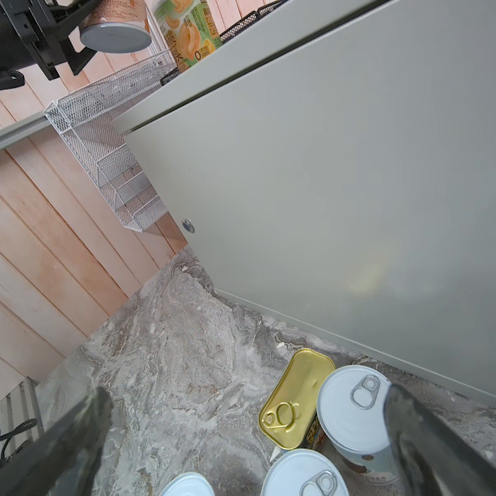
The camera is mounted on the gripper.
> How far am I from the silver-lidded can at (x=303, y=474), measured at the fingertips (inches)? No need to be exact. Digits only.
8
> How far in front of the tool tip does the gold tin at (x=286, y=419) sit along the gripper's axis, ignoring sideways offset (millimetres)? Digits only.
117
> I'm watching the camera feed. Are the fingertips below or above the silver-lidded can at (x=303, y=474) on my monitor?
above
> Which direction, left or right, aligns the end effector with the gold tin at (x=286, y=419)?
right
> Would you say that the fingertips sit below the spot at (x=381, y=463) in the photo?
no
